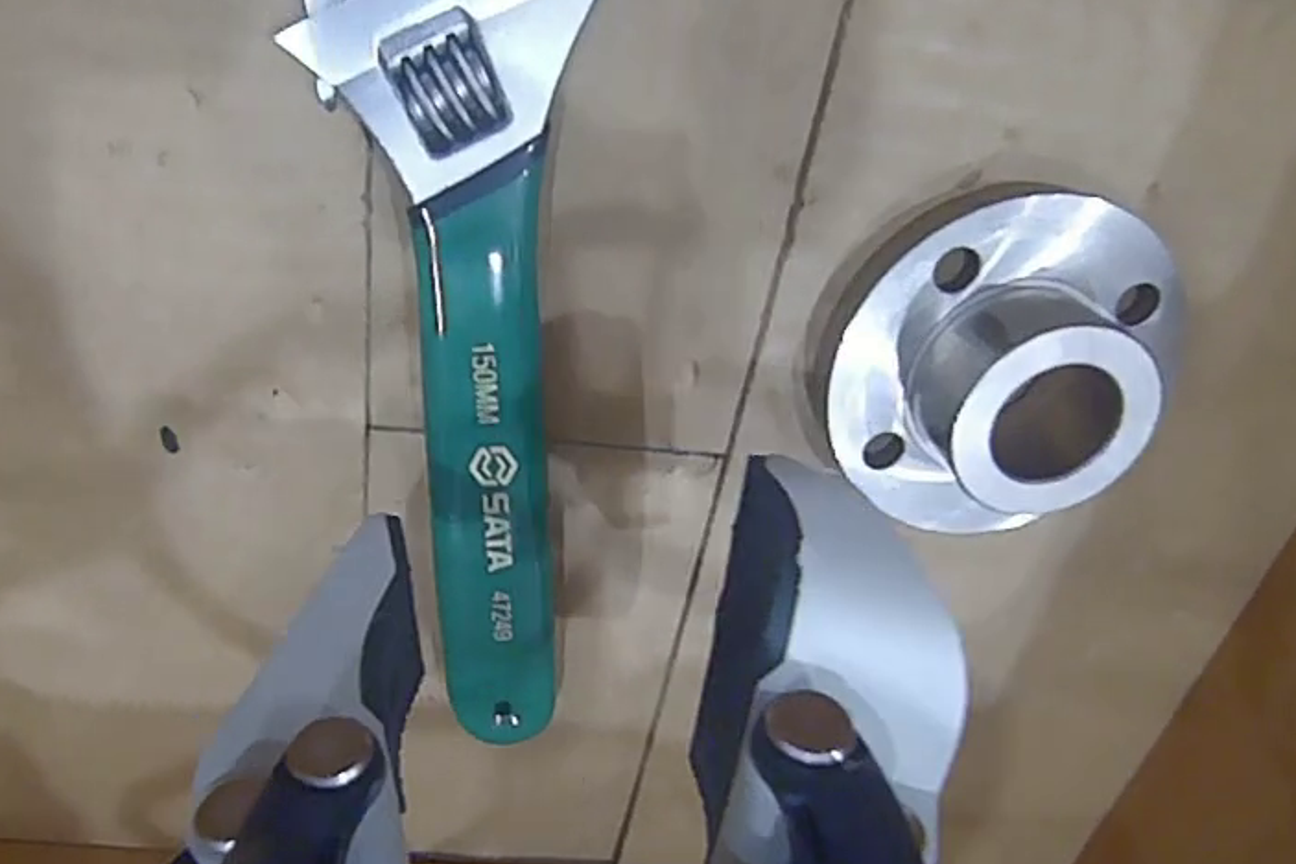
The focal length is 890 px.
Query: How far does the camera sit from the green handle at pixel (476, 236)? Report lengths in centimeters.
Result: about 12.5cm
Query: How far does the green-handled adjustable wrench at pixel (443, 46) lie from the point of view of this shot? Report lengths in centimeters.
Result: about 11.2cm
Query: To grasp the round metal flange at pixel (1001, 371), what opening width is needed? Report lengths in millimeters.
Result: about 61mm
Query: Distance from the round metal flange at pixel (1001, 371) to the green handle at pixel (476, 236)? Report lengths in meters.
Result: about 0.077m
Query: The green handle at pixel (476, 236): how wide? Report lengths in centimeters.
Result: about 1.9cm
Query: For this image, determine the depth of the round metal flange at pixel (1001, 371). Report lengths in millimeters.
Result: about 123mm
